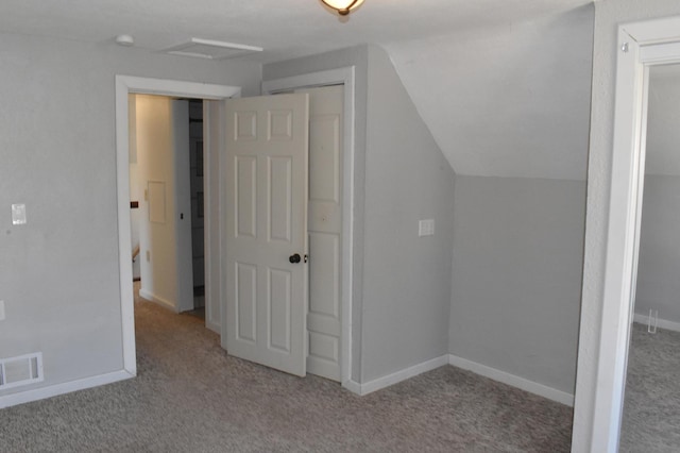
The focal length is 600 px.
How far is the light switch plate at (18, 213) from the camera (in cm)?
355.7
